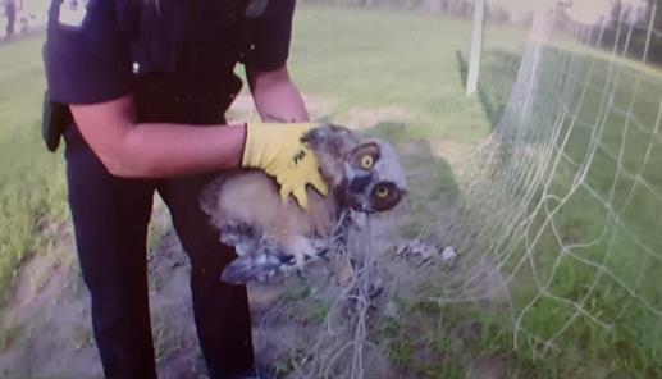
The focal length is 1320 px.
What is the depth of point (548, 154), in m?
2.260
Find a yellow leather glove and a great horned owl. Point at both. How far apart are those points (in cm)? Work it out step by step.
Yellow leather glove: pixel (283, 158), depth ≈ 211.0 cm
Great horned owl: pixel (287, 222), depth ≈ 214.5 cm
Gap in the image plane ≈ 10.3 cm
Depth gap = 214.5 - 211.0 = 3.5 cm
Straight-line distance = sqrt(gap in the image plane^2 + depth gap^2) = sqrt(10.3^2 + 3.5^2) = 10.9 cm
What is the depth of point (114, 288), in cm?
222.5
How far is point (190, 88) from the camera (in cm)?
209.8
